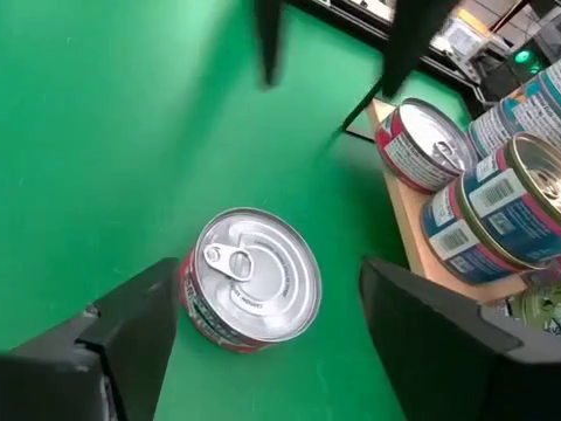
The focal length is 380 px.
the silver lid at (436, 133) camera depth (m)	0.332
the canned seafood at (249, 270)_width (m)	0.081
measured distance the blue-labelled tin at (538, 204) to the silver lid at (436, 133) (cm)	12.4
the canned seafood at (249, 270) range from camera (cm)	22.6
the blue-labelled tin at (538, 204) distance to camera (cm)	22.6
